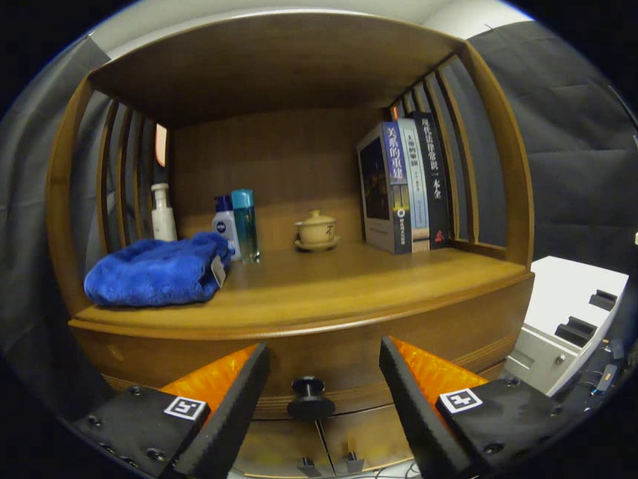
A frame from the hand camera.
Prompt: The saucer at (317, 247) to the brown wooden countertop at (359, 283), how far (inches)?
Response: 7.6

Prompt: Tell me how far into the scene the brown wooden countertop at (359, 283) sits, measured from the camera. I need it in inches.
Response: 10.5

Prompt: depth from camera for the crumpled blue plush towel at (155, 272)
I need it in inches.
Response: 8.6

